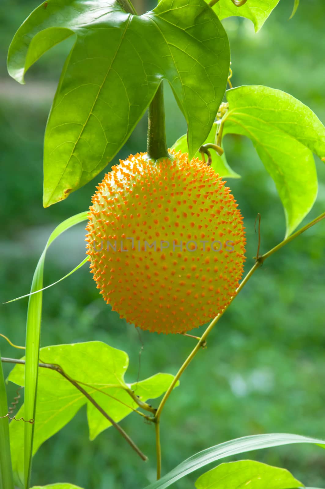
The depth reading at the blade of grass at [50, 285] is 0.49 metres.
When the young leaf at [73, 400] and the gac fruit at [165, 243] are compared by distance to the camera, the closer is the gac fruit.
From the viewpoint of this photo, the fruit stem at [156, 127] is 0.48 metres away.
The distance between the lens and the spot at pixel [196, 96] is 0.41 metres.
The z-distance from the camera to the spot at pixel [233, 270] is 0.48 metres.
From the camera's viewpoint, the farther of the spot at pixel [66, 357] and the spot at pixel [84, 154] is the spot at pixel [66, 357].
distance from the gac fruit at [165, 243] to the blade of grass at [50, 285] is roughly 0.09 metres
